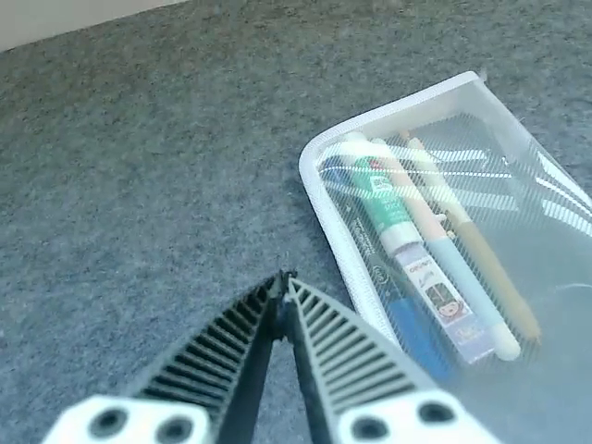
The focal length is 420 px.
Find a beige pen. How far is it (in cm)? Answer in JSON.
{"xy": [512, 304], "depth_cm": 20.2}
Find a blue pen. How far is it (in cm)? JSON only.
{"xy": [413, 326], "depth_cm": 20.5}
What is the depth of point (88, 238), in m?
0.278
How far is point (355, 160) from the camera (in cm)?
27.2
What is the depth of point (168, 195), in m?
0.286
